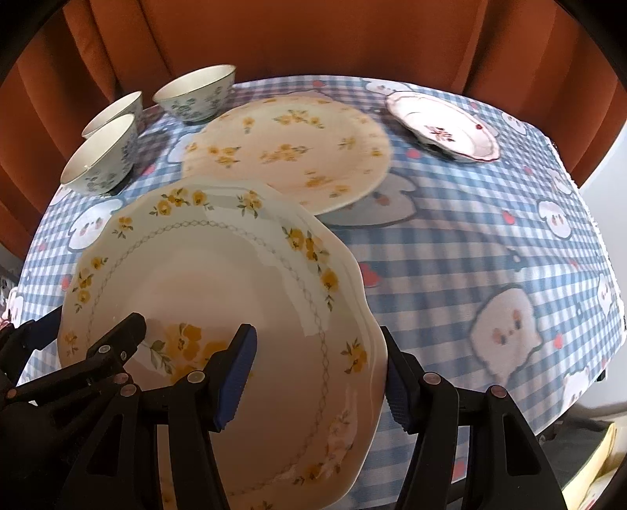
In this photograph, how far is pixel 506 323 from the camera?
164 mm

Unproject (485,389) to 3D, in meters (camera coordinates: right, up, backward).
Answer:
(0.142, -0.098, -0.141)

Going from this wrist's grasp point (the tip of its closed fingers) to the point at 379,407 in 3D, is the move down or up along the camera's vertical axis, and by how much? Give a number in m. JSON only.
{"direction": "down", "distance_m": 0.021}

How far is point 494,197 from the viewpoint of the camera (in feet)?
0.759

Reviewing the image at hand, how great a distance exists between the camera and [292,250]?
126 millimetres

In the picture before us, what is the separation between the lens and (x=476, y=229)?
0.680ft

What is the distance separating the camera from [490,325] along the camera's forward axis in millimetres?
165

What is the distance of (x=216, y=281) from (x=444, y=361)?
0.172 meters

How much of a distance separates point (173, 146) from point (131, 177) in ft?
0.242

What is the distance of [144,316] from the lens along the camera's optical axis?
0.443ft

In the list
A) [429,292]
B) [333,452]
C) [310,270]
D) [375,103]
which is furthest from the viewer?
[375,103]

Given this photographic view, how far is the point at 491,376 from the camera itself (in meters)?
0.145

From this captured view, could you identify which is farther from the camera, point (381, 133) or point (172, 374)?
point (381, 133)

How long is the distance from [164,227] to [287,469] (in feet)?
0.551

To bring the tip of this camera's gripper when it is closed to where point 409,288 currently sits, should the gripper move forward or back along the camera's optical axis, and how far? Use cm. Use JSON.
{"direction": "forward", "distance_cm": 5.0}

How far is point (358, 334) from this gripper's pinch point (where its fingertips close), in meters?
0.036

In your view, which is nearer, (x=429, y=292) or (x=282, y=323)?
(x=282, y=323)

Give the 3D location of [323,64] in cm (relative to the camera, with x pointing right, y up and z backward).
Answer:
(2.3, 38.7, -33.5)

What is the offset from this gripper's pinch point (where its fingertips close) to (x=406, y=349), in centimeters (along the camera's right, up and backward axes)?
(6.7, -2.2, -3.0)

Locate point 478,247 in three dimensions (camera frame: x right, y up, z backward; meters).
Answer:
(0.165, 0.022, -0.197)

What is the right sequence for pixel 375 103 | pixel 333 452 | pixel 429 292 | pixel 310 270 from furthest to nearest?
pixel 375 103
pixel 429 292
pixel 310 270
pixel 333 452

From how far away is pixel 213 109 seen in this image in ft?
0.865

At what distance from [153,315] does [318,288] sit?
11.3 centimetres

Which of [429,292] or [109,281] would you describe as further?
[429,292]

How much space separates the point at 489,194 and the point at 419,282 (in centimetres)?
18.0

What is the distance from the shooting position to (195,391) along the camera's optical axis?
6.7cm

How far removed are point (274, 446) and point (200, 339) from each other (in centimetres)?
7.6
